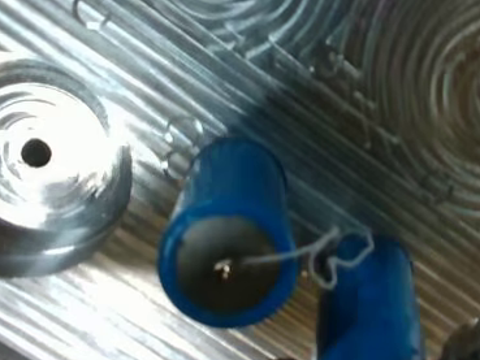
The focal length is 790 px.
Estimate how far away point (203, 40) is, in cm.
14.5
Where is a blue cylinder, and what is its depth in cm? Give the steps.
Pixel: (230, 212)
Opposite edges: (165, 232), (290, 232)
Apparent span = 290 - 165 = 125 px
Real span: about 1.6 cm
Distance = focal length * real span / apparent span = 790 * 1.6 / 125 = 10.1 cm
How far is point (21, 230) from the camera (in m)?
0.153
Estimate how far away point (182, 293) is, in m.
0.105
